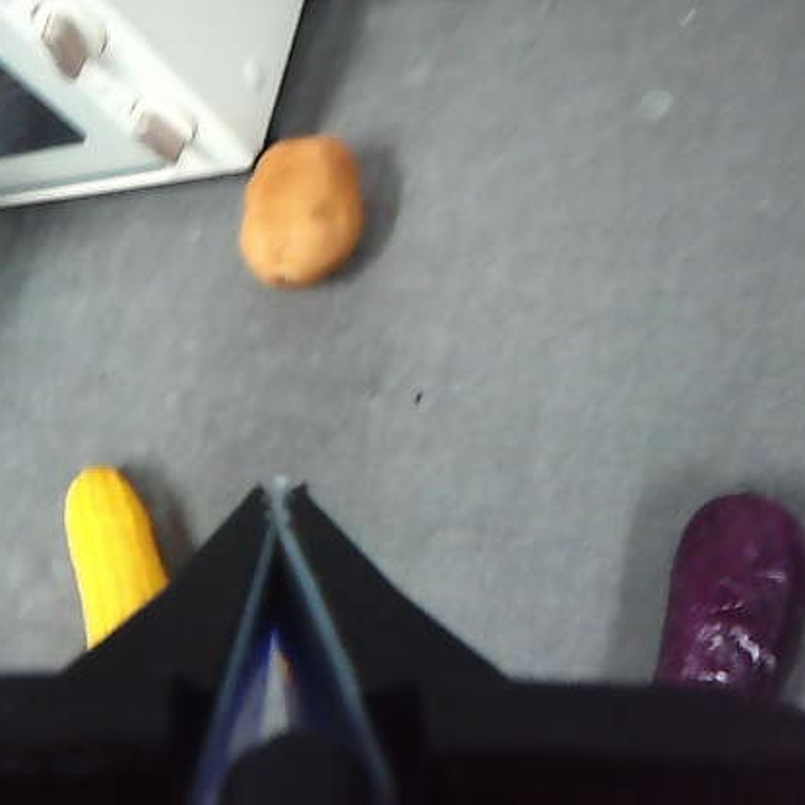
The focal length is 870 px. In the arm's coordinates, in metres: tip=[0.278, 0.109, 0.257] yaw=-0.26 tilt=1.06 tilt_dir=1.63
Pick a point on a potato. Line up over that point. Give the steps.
Potato: pixel (303, 210)
Spot straight below the gripper: (617, 756)
Gap right in the image ≈ -0.090 m
Gap up in the image ≈ 0.248 m
Image right, in the arm's axes = (cos(yaw), sin(yaw)) = (cos(-0.26), sin(-0.26)) = (0.966, -0.257)
Image up, in the arm's axes = (-sin(yaw), cos(yaw)) = (0.257, 0.966)
Move = gap right * image right + gap up * image up = -0.090 * (0.966, -0.257) + 0.248 * (0.257, 0.966) = (-0.023, 0.263) m
New position = tip + move = (0.278, 0.109) + (-0.023, 0.263) = (0.255, 0.372) m
Length of the move = sqrt((-0.023)^2 + 0.263^2) = 0.264 m
Lined up before the move (within 0.02 m)? 0.264 >= 0.02, so no
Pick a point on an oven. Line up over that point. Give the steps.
Oven: pixel (20, 20)
Spot straight below the gripper: (617, 756)
Gap right in the image ≈ -0.186 m
Gap up in the image ≈ 0.320 m
Image right, in the arm's axes = (cos(yaw), sin(yaw)) = (cos(-0.26), sin(-0.26)) = (0.966, -0.257)
Image up, in the arm's axes = (-sin(yaw), cos(yaw)) = (0.257, 0.966)
Move = gap right * image right + gap up * image up = -0.186 * (0.966, -0.257) + 0.320 * (0.257, 0.966) = (-0.097, 0.357) m
New position = tip + move = (0.278, 0.109) + (-0.097, 0.357) = (0.181, 0.466) m
Length of the move = sqrt((-0.097)^2 + 0.357^2) = 0.370 m
Lined up before the move (within 0.02 m)? 0.370 >= 0.02, so no
